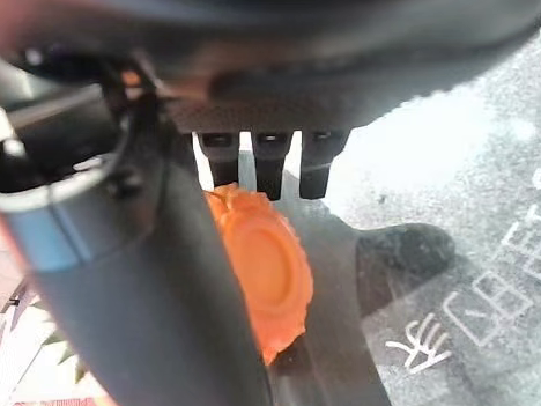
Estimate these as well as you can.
Input: What's the z-distance of the point at (190, 138) from the camera? Use cm. Number only.
Output: 7.4
Input: Compute the norm of the vector from the point at (432, 351) to the point at (96, 148). Use cm. Number only.
Output: 15.6
Input: If you measured straight from the point at (116, 391) to the point at (303, 116) with a ruler, what would you get? Use cm. Number only.
Output: 6.5
Input: Order the point at (116, 391) and the point at (317, 146) by distance to the camera: which is closest?
Output: point at (116, 391)
Input: The point at (486, 256) is how far from the camera? Use cm. Number only.
Output: 15.0
